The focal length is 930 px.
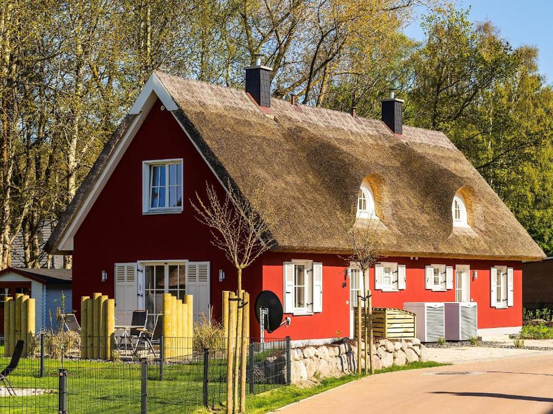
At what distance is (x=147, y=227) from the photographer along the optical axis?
2434 centimetres

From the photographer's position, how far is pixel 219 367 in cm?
1494

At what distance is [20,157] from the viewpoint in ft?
109

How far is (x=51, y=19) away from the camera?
28903 millimetres

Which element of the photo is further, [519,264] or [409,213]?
[519,264]

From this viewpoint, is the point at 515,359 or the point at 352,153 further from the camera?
the point at 352,153

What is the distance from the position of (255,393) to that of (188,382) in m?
1.21

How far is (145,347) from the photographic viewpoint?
68.5 feet

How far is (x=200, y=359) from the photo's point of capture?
17.7 meters

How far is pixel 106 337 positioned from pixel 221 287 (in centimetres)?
373

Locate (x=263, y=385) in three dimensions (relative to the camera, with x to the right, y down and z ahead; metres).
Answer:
(-0.23, 3.05, 15.84)

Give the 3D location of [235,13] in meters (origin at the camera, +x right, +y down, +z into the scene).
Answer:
(-1.68, -7.90, 37.80)

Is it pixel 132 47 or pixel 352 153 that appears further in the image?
pixel 132 47

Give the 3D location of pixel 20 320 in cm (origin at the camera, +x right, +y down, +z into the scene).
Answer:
(-587, 262, 2132)

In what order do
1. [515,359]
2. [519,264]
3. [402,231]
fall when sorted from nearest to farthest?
[515,359] → [402,231] → [519,264]

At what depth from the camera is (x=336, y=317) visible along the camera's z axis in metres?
24.7

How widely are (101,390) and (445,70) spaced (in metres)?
33.8

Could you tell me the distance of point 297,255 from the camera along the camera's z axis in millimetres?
23237

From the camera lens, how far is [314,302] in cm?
2382

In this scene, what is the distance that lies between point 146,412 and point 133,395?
8.03ft

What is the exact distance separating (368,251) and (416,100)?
2853cm

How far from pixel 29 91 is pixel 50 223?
23.1ft

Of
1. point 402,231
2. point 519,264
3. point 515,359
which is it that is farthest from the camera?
point 519,264
